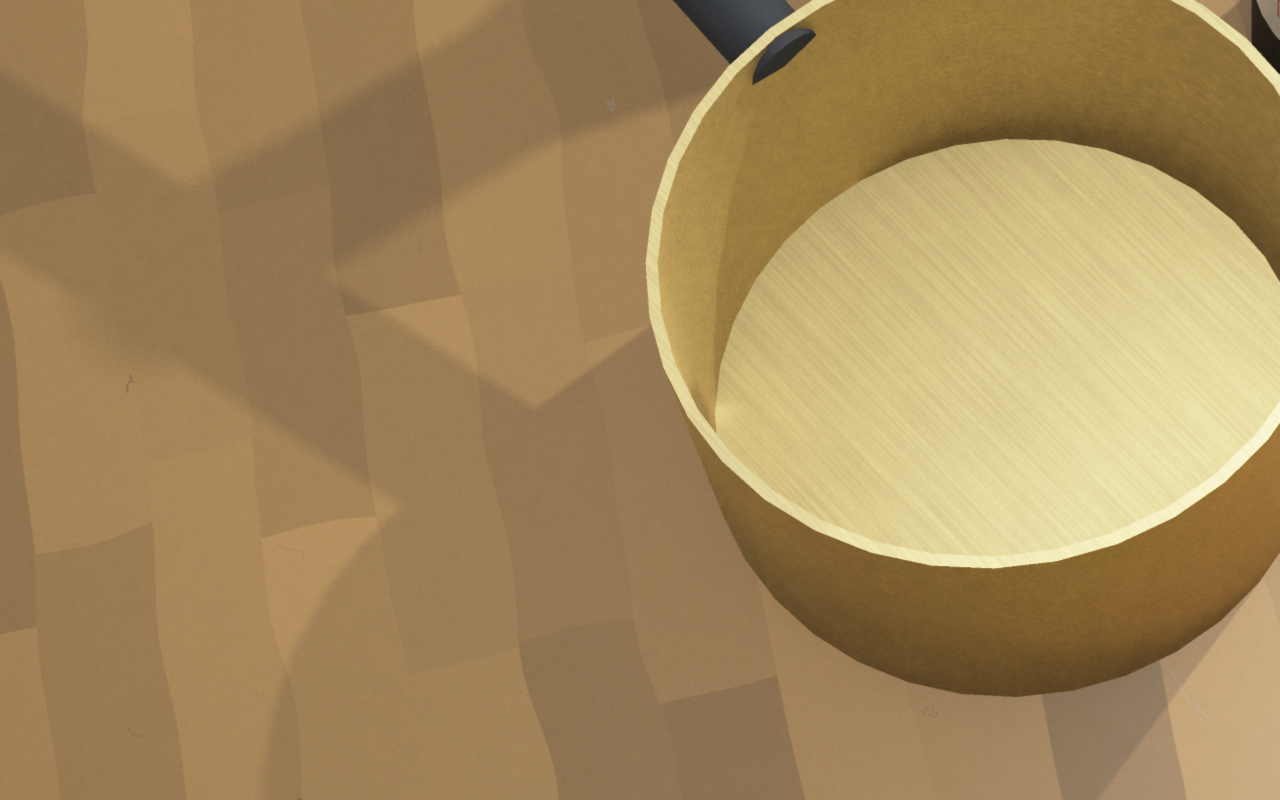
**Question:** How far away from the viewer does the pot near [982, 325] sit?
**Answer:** 1020 mm

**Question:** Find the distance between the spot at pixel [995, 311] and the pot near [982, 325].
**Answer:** 5 mm

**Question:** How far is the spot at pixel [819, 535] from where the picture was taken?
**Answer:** 905 mm

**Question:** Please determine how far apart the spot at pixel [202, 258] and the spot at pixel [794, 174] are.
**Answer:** 174 mm

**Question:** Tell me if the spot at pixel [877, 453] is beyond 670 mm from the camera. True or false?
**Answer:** true

